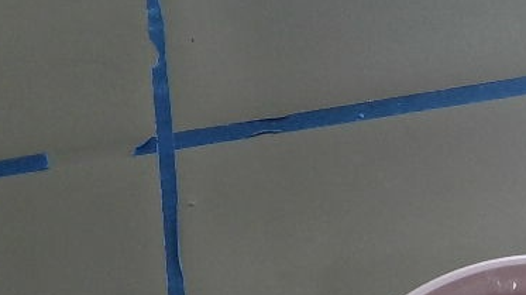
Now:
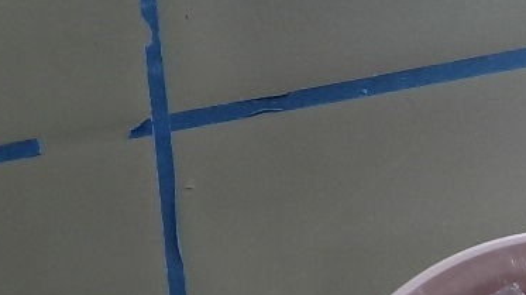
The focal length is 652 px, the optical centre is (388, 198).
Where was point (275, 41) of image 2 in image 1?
[277, 66]
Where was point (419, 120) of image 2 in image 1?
[413, 144]
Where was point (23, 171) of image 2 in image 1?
[30, 184]
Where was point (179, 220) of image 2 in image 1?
[180, 235]
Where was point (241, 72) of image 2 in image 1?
[244, 94]
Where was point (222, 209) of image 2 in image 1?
[222, 225]
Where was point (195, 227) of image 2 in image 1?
[195, 243]
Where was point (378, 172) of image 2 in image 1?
[373, 194]
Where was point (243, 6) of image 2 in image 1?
[247, 31]
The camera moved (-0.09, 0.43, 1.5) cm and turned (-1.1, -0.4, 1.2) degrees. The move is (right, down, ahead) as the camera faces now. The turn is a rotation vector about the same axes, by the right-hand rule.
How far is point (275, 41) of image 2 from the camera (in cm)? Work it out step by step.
Match in image 1: (277, 66)
Lens distortion: small
With the camera's turn undone = (277, 66) rotated by (1.1, 0.4, -1.2) degrees = (278, 55)
Shift in y = 55 - 41 = 14 px
Pixels from centre = 55 - 198 = -143 px
Depth = (focal length · move down - pixels from centre · move ahead) / shift = (652 · 0.43 - (-143) · 1.5) / 14 = (280.36 - (-214.5)) / 14 = 494.86 / 14 = 35.3 cm
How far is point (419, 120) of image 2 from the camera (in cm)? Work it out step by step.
Match in image 1: (413, 144)
Lens distortion: small
With the camera's turn undone = (413, 144) rotated by (1.1, 0.4, -1.2) degrees = (416, 131)
Shift in y = 131 - 120 = 11 px
Pixels from centre = 131 - 198 = -67 px
Depth = (focal length · move down - pixels from centre · move ahead) / shift = (652 · 0.43 - (-67) · 1.5) / 11 = (280.36 - (-100.5)) / 11 = 380.86 / 11 = 34.6 cm
